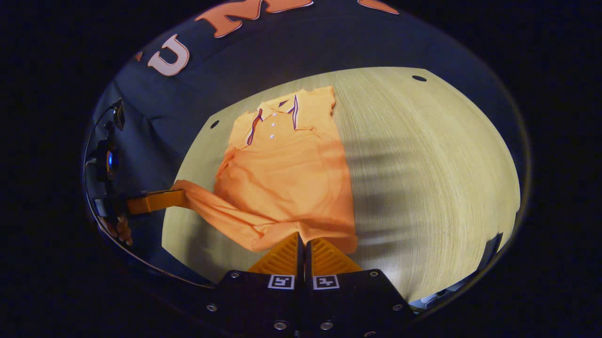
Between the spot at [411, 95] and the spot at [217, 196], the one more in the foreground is the spot at [217, 196].
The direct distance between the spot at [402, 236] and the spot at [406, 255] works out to 3.1cm.
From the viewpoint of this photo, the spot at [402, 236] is 14.1cm away.
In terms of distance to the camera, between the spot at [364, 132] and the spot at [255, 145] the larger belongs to the spot at [255, 145].
